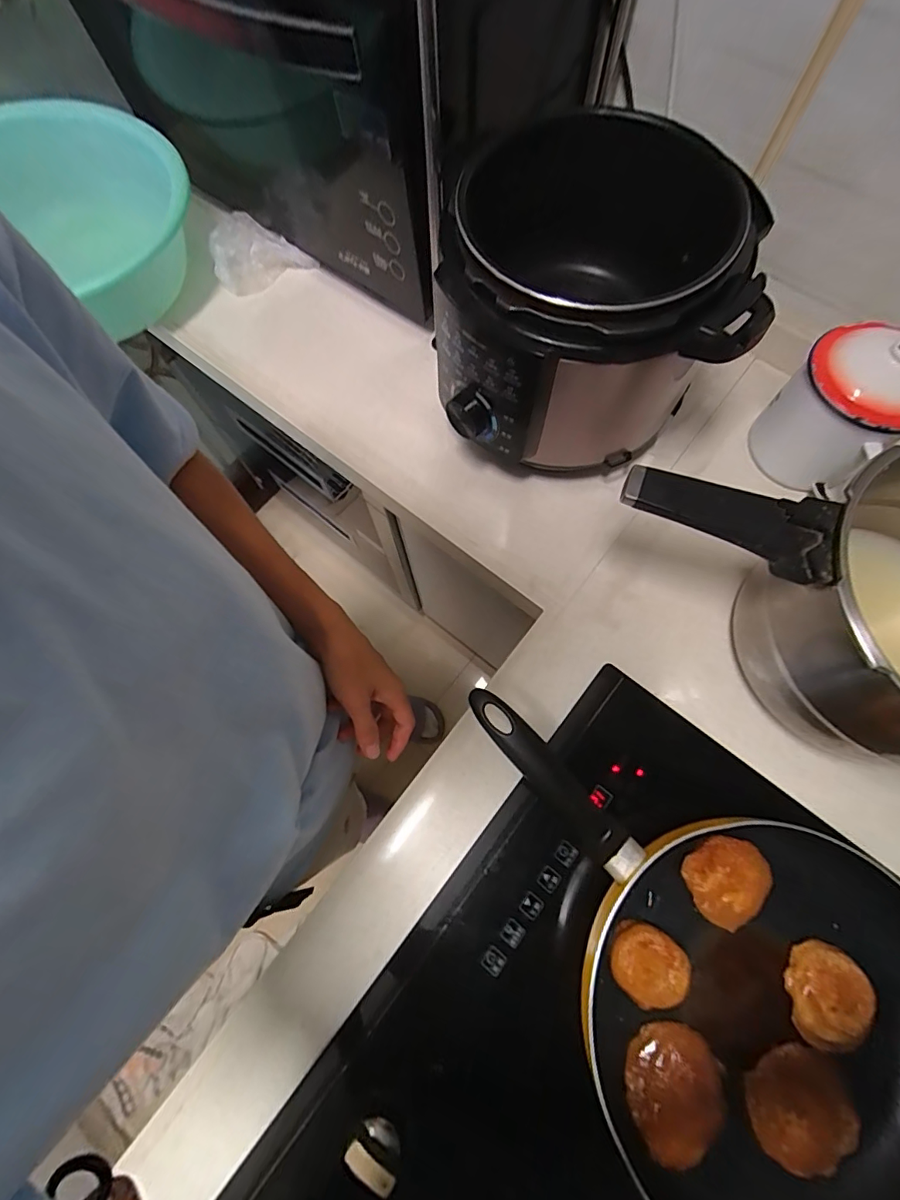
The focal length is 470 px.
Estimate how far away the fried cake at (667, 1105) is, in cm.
35.9
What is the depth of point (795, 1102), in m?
0.346
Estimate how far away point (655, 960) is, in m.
0.381
